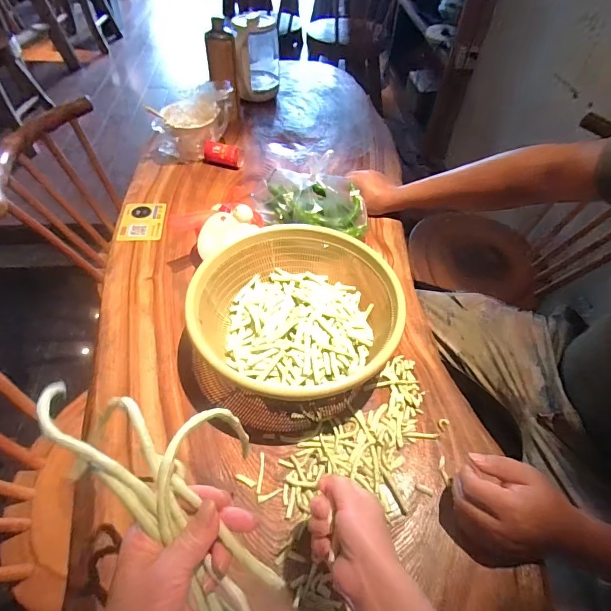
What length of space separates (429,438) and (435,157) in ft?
6.229

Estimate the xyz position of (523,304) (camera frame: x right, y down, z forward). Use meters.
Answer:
(0.640, -0.002, 1.123)

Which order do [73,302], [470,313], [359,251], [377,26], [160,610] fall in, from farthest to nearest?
[377,26]
[73,302]
[470,313]
[359,251]
[160,610]

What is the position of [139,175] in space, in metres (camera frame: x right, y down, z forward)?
(-0.419, -0.327, 0.964)

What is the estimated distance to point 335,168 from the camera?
1.049 m

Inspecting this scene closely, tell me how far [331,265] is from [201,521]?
547mm

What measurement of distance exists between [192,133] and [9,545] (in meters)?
0.929

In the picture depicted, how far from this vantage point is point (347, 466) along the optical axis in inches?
20.60

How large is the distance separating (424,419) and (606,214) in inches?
33.44

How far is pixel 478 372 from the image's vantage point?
801 millimetres

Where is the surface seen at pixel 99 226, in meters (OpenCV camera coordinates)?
(-0.629, -0.240, 1.172)

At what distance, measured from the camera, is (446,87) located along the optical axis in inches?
76.08

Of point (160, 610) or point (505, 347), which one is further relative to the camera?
point (505, 347)

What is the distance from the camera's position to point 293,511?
494 mm

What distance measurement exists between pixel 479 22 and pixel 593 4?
0.664 meters

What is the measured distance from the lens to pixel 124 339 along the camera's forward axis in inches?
25.60

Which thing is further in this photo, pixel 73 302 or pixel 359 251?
pixel 73 302

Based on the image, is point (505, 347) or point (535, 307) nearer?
point (505, 347)

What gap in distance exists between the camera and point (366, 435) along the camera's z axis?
555mm

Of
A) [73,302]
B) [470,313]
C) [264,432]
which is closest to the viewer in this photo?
[264,432]

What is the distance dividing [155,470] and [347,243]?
0.478 m

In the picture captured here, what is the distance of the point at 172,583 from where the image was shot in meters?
0.239

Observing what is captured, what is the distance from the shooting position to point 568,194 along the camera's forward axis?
2.269ft
